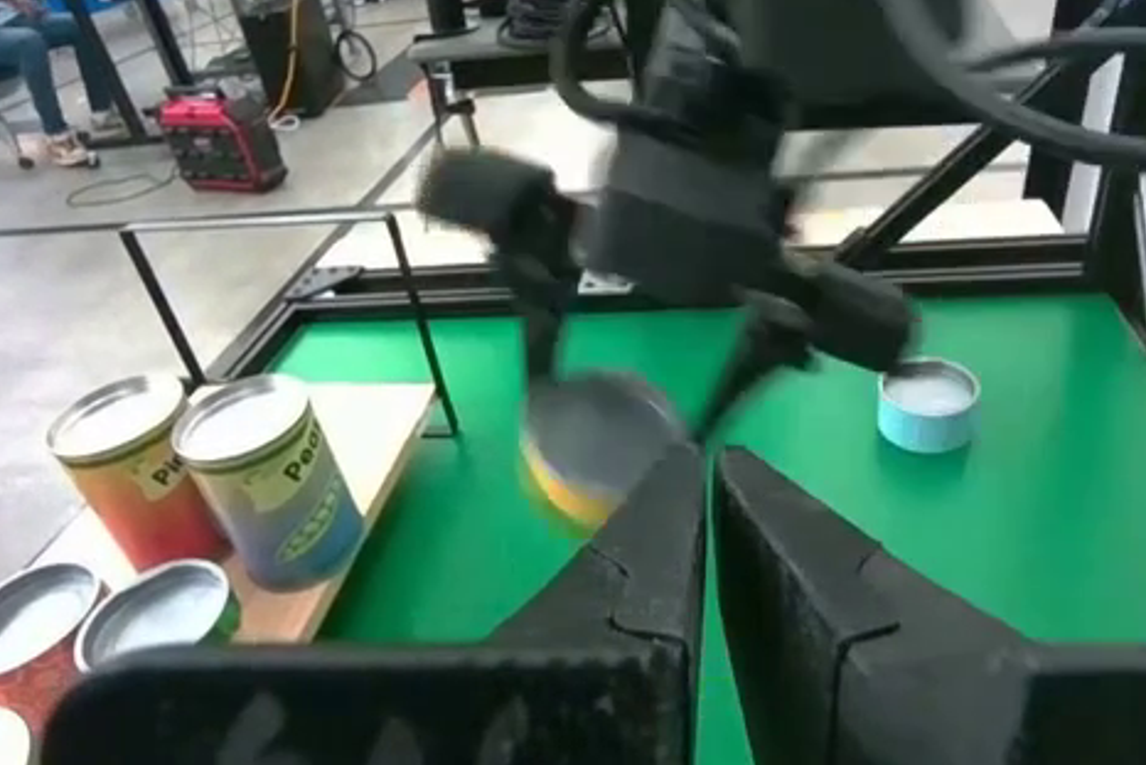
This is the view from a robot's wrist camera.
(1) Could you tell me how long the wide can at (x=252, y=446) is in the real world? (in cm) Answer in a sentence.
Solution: The real-world length of the wide can at (x=252, y=446) comes to approximately 11.3 cm.
